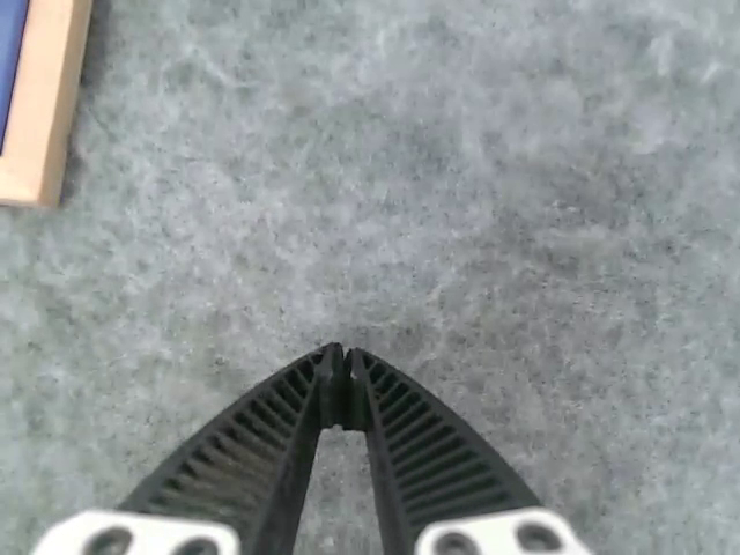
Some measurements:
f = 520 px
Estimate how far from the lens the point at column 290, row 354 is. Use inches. 5.3 inches or so.
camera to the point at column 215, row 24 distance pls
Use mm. Depth: 139 millimeters.
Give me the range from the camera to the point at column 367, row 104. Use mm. Depth: 143 millimeters.
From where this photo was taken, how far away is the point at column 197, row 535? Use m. It's 0.072 meters away.
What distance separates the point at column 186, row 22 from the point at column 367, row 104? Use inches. They're about 2.0 inches apart.
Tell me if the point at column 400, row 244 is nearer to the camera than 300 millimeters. Yes.
